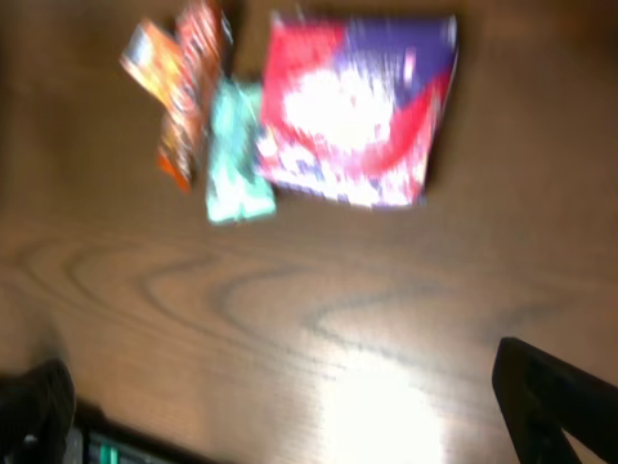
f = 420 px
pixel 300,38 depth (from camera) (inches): 11.4
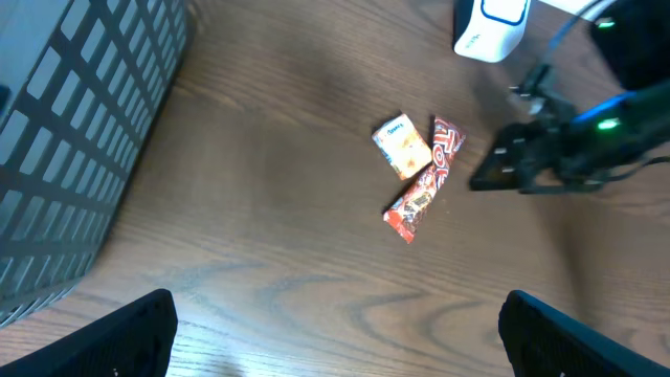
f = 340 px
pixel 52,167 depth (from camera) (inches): 7.9
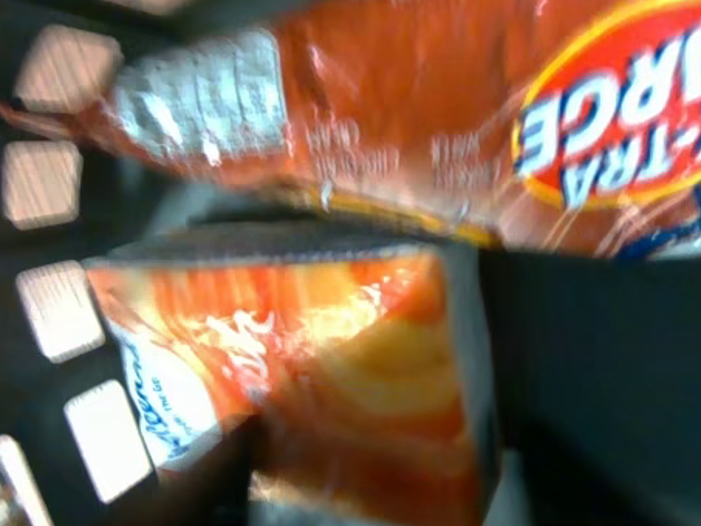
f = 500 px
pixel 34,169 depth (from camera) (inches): 4.0
